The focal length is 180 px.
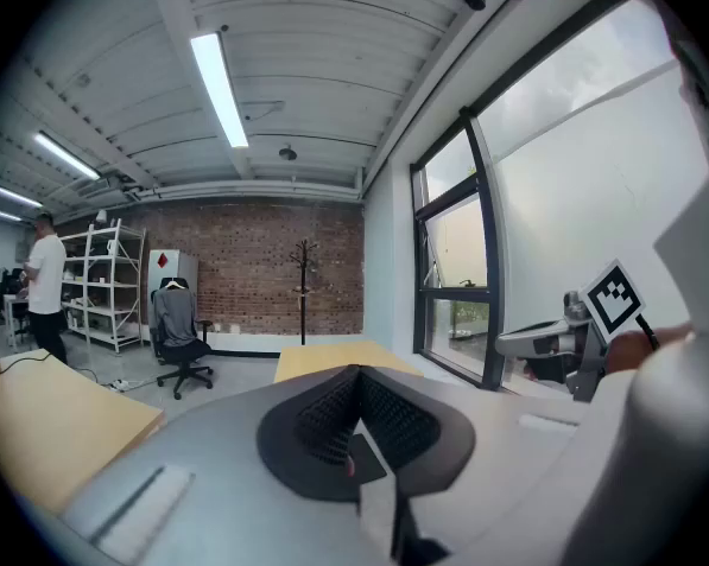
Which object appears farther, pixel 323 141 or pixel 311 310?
pixel 311 310

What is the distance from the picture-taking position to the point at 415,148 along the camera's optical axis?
1604 mm

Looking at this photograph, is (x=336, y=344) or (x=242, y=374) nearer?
(x=336, y=344)

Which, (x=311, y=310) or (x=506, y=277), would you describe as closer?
(x=506, y=277)

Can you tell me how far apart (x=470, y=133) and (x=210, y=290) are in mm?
3594

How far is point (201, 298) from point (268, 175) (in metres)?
2.24

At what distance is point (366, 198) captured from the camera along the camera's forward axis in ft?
9.19

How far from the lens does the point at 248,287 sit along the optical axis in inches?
97.43

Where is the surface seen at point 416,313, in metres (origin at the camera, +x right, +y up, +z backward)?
(0.650, -0.329, -1.821)

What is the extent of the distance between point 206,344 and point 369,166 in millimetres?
3023

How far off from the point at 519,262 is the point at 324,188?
2.42 meters

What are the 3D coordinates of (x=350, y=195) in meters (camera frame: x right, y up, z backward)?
(-0.056, 1.344, -2.557)

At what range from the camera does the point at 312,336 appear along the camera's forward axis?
8.833 feet

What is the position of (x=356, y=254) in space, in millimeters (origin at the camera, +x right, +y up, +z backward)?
(38, 464, -2879)

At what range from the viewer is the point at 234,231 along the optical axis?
7.923 feet

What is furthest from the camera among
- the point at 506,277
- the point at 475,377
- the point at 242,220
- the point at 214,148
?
the point at 242,220

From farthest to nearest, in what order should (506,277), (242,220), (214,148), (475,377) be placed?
(242,220)
(214,148)
(475,377)
(506,277)

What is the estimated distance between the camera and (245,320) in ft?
8.05

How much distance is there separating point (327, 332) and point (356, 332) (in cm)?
48.0

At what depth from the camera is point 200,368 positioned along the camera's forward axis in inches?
63.69

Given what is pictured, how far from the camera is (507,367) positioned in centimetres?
90.3

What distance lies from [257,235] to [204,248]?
887mm

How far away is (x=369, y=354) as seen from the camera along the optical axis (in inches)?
38.03
